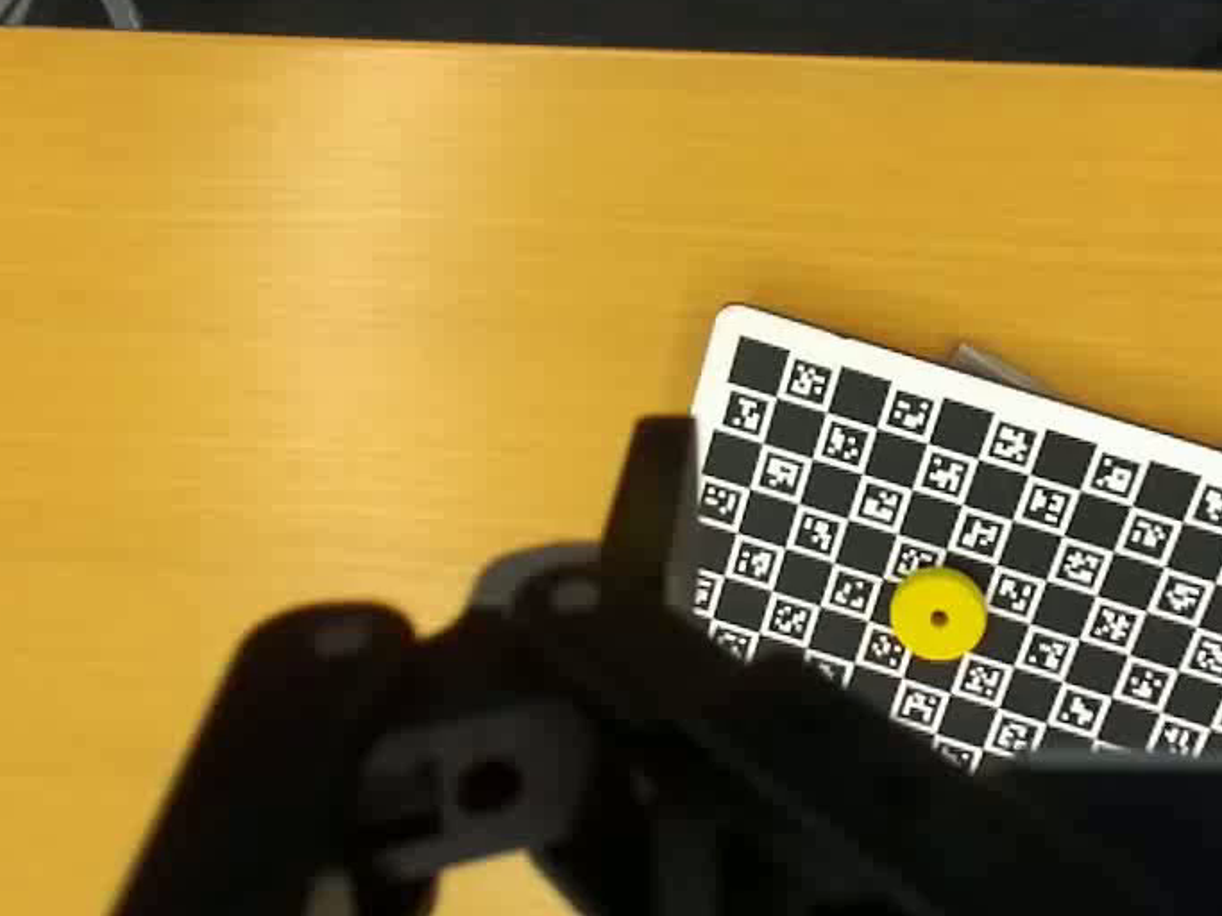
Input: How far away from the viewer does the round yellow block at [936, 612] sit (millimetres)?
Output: It's about 511 mm away.
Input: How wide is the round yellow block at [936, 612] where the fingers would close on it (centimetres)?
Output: Best guess: 3.8 cm.
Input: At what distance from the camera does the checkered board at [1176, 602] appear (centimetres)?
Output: Maybe 50.4 cm.
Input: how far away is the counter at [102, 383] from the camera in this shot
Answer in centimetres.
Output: It's roughly 55.3 cm from the lens.
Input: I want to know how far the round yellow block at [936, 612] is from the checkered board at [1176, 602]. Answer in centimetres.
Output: Somewhere around 9.2 cm.
